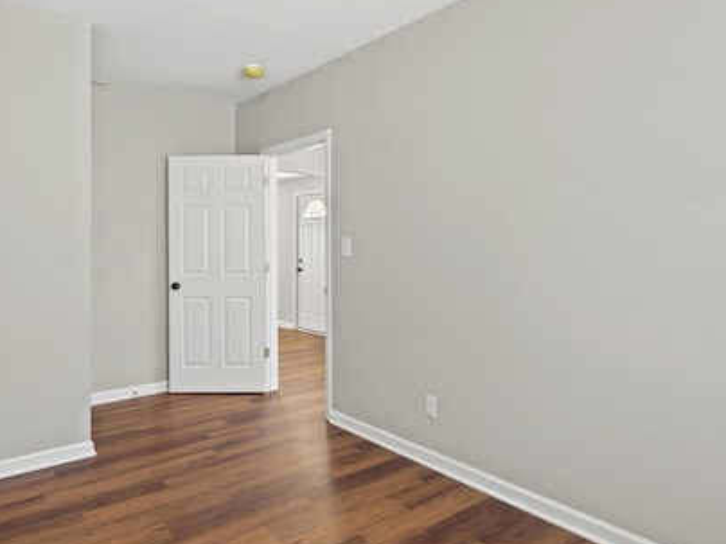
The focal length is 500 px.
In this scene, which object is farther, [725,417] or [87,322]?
[87,322]

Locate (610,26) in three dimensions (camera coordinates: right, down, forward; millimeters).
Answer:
(1020, -1036, 2172)

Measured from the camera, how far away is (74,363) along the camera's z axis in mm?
2822

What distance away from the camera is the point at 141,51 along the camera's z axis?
321cm

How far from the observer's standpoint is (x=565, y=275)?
7.80 feet

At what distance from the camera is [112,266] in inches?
155

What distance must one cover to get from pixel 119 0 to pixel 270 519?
2.77 meters

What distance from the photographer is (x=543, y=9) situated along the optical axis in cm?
238

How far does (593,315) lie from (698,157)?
2.39 feet

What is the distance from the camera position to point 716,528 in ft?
6.59

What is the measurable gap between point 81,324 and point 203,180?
1698 millimetres

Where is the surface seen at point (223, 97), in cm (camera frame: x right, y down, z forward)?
(-125, -156, 430)

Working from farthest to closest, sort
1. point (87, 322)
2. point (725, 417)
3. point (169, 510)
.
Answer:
point (87, 322), point (169, 510), point (725, 417)

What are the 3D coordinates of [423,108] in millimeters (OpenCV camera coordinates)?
(336, -956, 2928)

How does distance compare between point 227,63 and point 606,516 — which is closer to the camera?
point 606,516

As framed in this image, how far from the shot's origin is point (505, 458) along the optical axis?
2.63 meters

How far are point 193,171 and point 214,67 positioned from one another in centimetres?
93

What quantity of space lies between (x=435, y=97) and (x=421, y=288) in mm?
1092

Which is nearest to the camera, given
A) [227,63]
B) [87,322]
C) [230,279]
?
[87,322]

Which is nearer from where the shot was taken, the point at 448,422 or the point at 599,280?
the point at 599,280

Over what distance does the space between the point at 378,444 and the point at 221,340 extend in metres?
1.66

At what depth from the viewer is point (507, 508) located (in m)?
2.55

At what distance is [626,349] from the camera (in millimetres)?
2197
